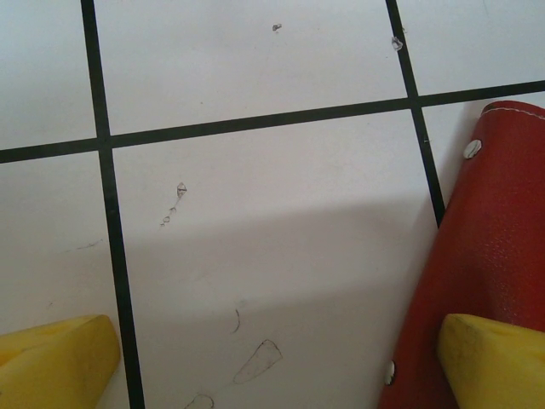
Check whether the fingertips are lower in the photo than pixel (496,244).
Yes
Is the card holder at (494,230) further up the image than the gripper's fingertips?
Yes
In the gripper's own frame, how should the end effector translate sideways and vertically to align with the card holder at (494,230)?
0.063 m right / 0.023 m up
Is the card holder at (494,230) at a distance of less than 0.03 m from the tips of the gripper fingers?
No
